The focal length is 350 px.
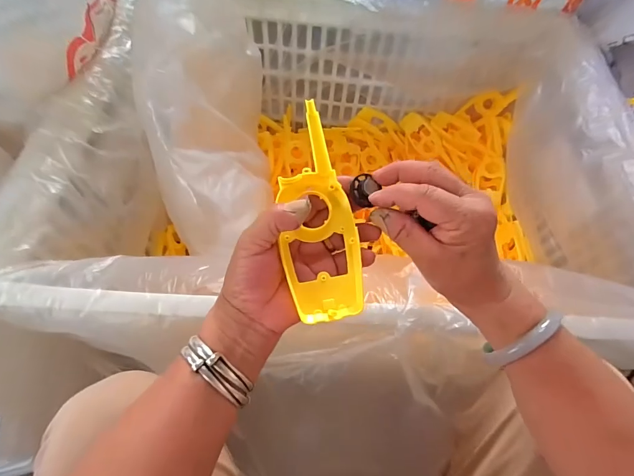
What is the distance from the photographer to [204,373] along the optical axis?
0.235 meters

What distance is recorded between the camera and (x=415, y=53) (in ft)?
2.343

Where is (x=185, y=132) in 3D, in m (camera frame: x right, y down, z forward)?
(-0.182, -0.147, 0.480)

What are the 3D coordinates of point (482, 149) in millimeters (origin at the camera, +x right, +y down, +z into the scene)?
(379, -203, 789)

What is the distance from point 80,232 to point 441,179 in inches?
19.33

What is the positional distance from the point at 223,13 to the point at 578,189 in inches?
24.33

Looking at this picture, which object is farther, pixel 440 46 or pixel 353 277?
pixel 440 46

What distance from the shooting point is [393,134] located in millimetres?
871

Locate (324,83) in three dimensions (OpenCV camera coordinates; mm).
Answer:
(16, -351, 785)

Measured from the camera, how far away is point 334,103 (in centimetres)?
82.3

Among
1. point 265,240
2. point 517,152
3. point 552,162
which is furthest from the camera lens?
point 517,152

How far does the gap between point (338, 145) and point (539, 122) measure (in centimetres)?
40.8

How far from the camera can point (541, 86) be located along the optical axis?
2.060 ft

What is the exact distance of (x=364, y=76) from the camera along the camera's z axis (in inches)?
30.14

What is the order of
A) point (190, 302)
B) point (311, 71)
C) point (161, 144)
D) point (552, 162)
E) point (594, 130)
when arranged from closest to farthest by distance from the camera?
point (190, 302)
point (161, 144)
point (594, 130)
point (552, 162)
point (311, 71)

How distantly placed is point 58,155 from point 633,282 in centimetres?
76.8

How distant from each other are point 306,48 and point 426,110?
0.332 meters

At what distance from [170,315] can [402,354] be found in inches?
8.85

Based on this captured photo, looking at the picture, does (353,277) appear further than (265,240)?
Yes

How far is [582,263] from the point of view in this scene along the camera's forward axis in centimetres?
54.3

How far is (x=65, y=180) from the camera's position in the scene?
424mm

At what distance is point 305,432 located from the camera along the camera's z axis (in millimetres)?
367

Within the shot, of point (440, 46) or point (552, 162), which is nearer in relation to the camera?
point (552, 162)
